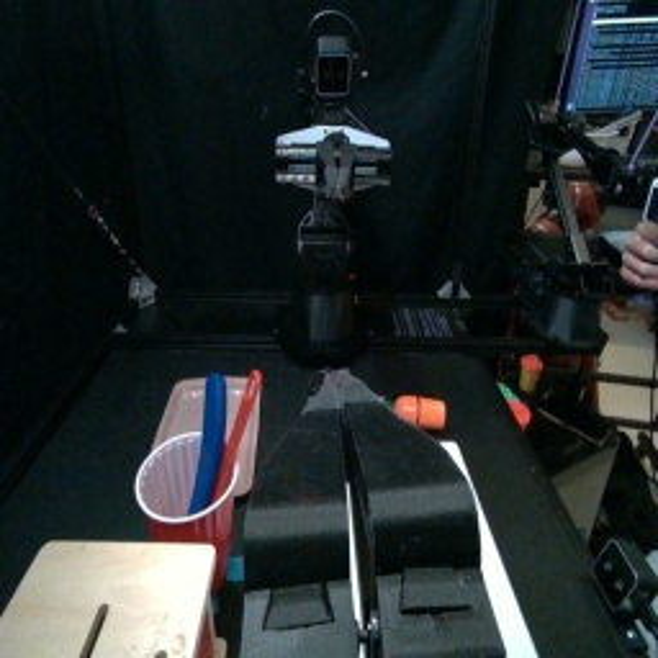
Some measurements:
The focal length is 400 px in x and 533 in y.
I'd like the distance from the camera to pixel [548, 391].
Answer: 37.8 inches
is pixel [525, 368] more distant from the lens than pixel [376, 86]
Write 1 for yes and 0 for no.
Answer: 1
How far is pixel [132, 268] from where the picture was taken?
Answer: 33.6 inches
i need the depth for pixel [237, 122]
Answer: 32.6 inches
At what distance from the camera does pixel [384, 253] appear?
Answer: 35.9 inches
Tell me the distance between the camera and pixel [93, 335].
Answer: 28.2 inches
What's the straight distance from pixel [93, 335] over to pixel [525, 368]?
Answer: 36.4 inches
